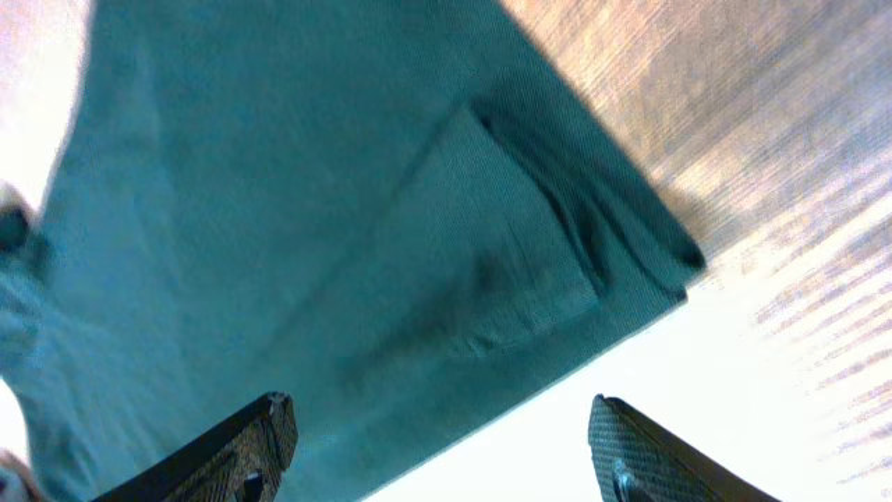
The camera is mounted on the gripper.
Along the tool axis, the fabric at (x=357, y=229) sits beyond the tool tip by 10.9 cm.
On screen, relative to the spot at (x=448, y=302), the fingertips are lower.
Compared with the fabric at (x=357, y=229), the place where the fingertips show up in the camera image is lower.
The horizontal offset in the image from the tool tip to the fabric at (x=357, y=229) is 3.7 cm left.
